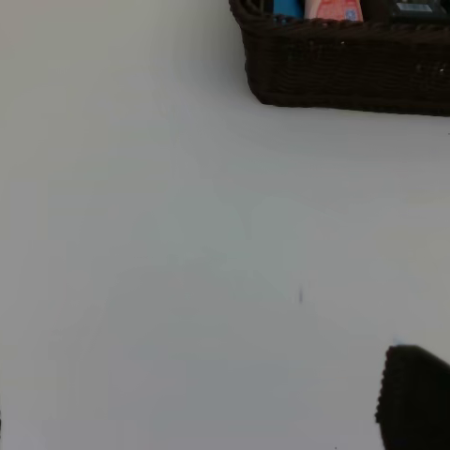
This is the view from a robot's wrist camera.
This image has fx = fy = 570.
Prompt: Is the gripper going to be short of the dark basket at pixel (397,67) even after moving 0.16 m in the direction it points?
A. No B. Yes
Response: B. Yes

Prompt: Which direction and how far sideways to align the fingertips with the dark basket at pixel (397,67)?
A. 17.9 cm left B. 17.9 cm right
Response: B. 17.9 cm right

